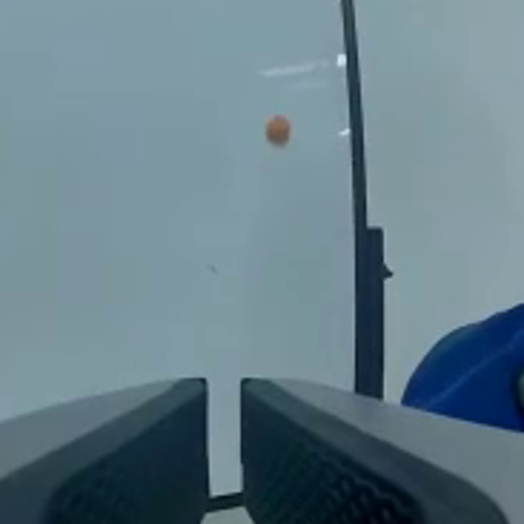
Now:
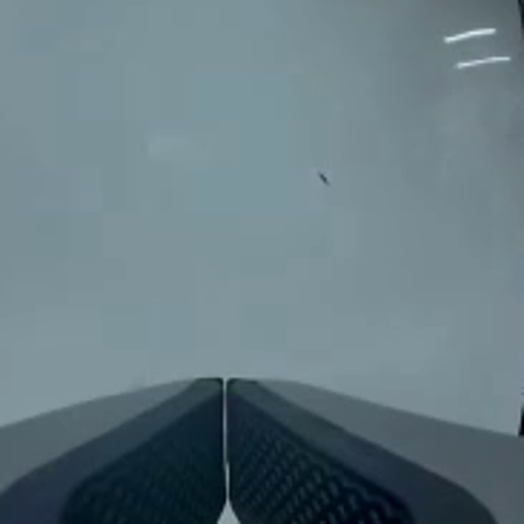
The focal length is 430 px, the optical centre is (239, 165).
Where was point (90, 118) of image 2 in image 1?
[73, 225]
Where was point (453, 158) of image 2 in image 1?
[295, 260]
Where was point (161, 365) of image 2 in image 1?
[104, 378]
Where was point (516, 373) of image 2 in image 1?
hidden
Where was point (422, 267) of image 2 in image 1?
[271, 327]
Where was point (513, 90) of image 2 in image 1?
[342, 207]
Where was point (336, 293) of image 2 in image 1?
[214, 340]
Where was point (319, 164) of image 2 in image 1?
[207, 260]
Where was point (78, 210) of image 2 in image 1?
[61, 279]
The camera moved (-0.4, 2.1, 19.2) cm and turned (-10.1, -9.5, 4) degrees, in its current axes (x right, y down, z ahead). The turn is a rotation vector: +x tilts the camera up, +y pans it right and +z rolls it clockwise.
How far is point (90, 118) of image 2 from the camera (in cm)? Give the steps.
Same point in image 1: (73, 225)
Lens distortion: too large to triangulate
Estimated depth ≈ 24.9 cm
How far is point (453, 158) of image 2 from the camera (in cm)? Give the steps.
Same point in image 1: (295, 260)
Lens distortion: too large to triangulate
Estimated depth ≈ 29.3 cm
